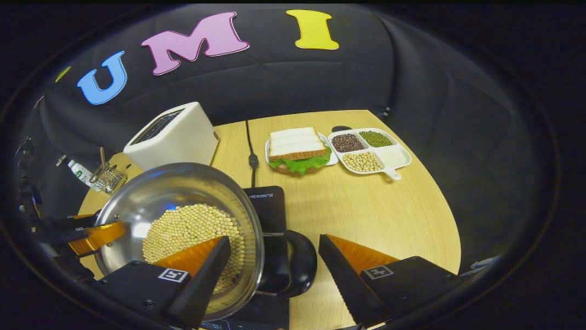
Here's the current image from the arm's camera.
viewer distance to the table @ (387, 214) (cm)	23
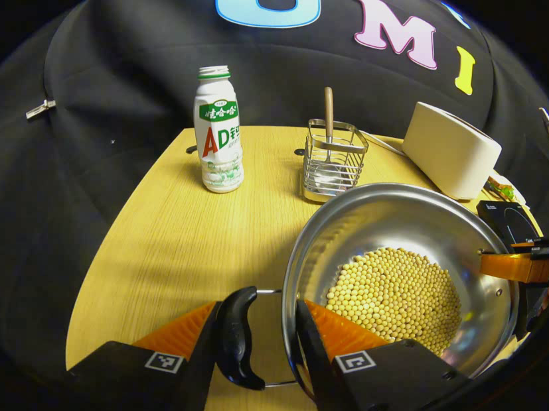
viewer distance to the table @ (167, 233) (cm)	23
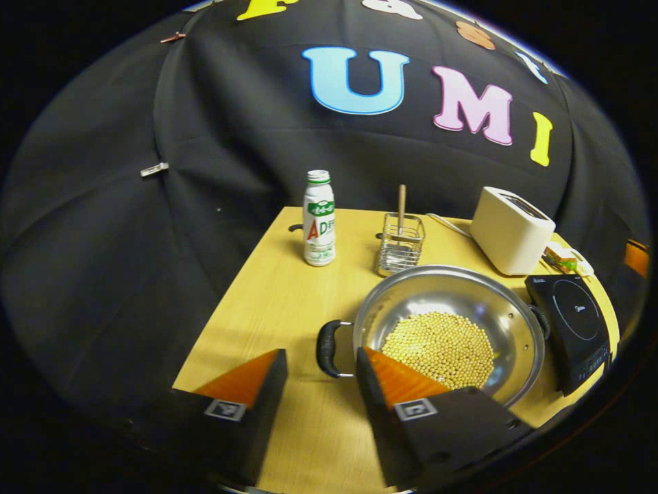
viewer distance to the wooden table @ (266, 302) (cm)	34
